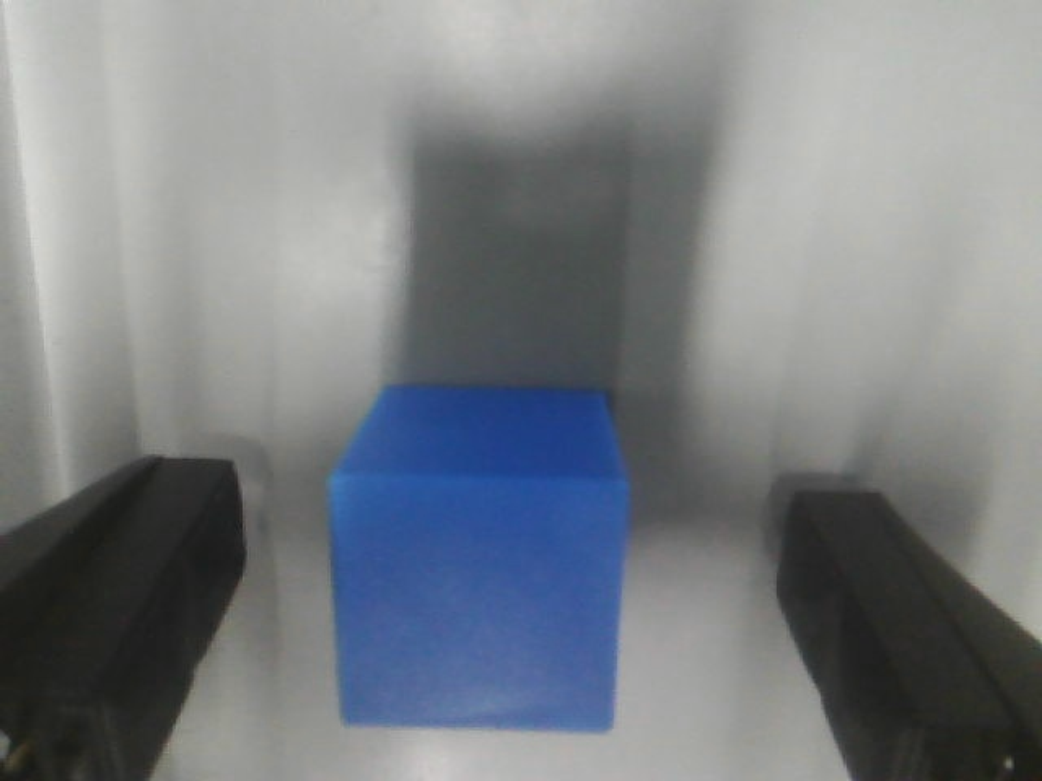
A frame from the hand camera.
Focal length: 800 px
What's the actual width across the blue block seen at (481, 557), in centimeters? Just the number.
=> 3.4
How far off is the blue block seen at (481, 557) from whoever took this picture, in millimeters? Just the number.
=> 94
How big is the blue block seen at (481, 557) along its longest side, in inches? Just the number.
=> 1.9
